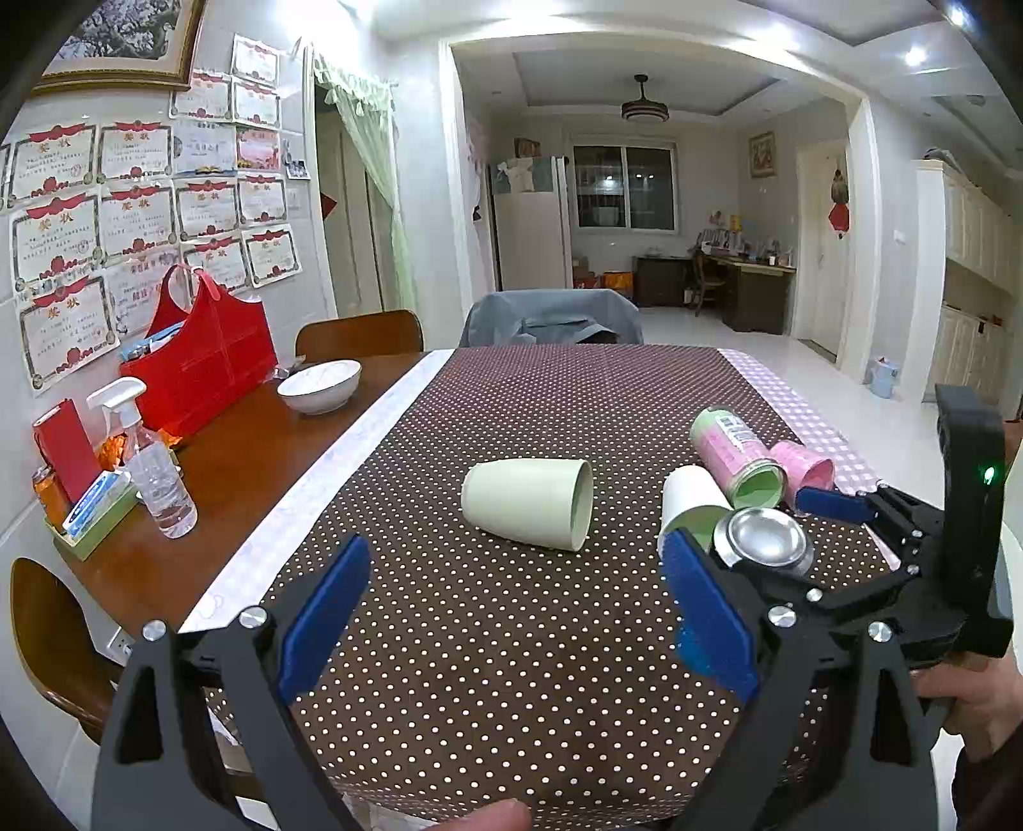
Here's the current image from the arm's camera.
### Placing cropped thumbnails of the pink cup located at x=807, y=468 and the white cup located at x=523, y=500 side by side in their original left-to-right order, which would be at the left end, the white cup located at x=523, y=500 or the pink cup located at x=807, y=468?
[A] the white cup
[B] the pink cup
[A]

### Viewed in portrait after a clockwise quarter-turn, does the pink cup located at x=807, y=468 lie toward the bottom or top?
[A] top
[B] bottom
[B]

